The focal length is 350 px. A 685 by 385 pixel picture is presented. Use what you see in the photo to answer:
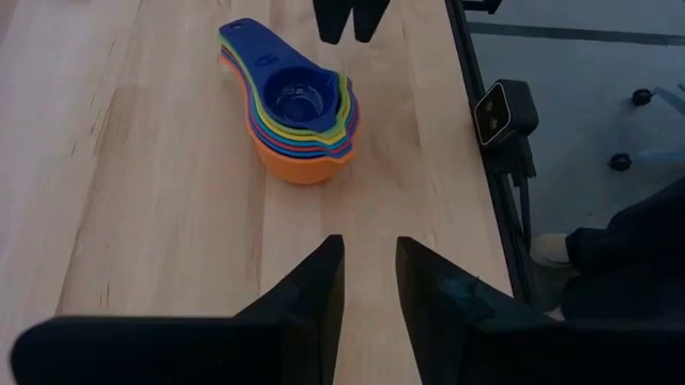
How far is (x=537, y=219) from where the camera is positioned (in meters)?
1.196

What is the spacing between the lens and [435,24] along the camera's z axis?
39.0 centimetres

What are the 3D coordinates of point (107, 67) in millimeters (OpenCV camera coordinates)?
(-224, -121, 323)

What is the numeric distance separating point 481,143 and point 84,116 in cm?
35.7

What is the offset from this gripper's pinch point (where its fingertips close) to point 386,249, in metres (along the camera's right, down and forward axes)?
(0.024, 0.024, 0.170)

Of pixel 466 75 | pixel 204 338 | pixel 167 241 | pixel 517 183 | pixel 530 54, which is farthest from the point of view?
pixel 530 54

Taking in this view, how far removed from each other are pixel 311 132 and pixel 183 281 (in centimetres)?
14.6

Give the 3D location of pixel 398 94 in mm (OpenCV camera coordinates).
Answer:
(54, -101, 344)

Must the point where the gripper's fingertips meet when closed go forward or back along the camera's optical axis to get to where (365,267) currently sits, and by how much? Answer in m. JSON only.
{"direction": "forward", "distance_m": 0.163}

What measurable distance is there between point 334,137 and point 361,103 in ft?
0.363

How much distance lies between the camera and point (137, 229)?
0.267 m

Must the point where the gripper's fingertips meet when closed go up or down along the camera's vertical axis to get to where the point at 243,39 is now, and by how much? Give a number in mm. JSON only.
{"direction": "up", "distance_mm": 139}

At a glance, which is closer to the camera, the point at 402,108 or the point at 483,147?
the point at 483,147

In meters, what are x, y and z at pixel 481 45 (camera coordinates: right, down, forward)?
(0.592, -0.656, 1.494)

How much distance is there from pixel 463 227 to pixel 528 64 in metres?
1.489

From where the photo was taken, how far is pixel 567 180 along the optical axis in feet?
4.164

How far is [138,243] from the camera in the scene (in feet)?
0.862

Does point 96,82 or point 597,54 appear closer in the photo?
point 96,82

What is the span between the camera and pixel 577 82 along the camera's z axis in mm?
1465

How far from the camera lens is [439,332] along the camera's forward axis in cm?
7.4

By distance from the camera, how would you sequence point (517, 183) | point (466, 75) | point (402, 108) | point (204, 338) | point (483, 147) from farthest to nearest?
point (466, 75) → point (402, 108) → point (483, 147) → point (517, 183) → point (204, 338)

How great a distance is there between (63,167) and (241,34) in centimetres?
18.2

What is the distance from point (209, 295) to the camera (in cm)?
25.3

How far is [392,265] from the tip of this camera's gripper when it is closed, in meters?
0.172

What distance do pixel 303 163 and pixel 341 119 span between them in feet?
0.135

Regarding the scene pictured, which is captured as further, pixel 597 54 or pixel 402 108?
pixel 597 54

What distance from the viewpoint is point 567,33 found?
1581 mm
